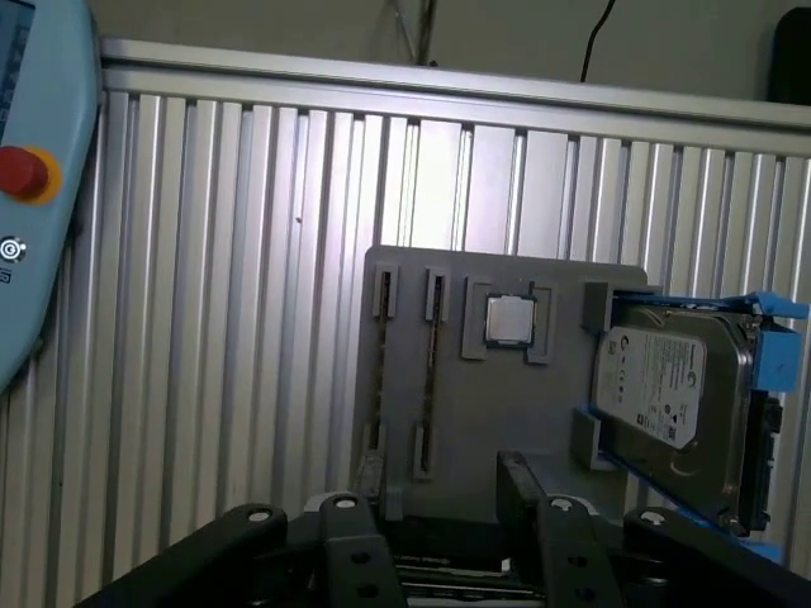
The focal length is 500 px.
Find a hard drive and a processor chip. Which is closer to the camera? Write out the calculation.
Hard drive: at (664, 394), depth ≈ 27.4 cm
Processor chip: at (510, 319), depth ≈ 34.9 cm
Compare the depths: 27.4 < 34.9
Answer: hard drive
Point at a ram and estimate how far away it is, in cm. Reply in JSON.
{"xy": [430, 373], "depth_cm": 35.6}
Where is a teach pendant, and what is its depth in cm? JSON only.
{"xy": [39, 189], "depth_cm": 31.5}
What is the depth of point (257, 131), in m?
0.355
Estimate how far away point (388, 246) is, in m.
0.356
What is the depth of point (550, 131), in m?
0.365
